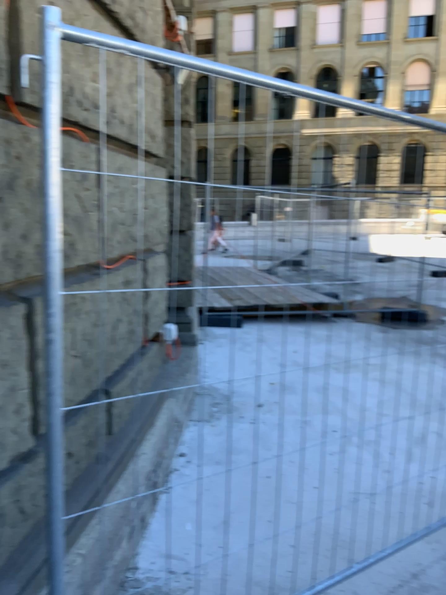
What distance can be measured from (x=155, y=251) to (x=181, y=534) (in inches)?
60.4

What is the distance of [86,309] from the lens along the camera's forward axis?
1.90 meters

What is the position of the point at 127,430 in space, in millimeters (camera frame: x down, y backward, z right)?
(677, -2527, -485)

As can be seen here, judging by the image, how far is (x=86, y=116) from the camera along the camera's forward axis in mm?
1847

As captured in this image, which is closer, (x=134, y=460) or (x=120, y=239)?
(x=120, y=239)

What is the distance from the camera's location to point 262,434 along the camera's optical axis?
3725 mm

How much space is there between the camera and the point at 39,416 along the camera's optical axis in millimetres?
1597

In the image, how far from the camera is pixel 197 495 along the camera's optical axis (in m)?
2.90

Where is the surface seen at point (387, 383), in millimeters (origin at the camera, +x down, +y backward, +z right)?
(831, -4742, 1553)

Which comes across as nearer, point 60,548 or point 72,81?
point 60,548

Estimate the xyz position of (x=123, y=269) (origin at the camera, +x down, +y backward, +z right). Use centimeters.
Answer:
(-12, -237, -48)

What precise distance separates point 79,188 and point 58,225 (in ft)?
2.30

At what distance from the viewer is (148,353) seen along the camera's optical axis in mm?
2814

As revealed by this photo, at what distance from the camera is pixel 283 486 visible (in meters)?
3.08

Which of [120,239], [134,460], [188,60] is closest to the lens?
[188,60]

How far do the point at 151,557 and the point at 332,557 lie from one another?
35.0 inches

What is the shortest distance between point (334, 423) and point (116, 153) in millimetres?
2723

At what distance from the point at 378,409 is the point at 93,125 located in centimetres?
332

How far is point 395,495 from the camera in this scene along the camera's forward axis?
300 cm

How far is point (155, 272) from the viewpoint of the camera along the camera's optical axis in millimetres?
2900

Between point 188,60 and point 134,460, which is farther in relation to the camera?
point 134,460

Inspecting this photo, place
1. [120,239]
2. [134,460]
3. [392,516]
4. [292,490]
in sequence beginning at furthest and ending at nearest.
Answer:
1. [292,490]
2. [392,516]
3. [134,460]
4. [120,239]

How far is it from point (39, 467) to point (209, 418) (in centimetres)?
242
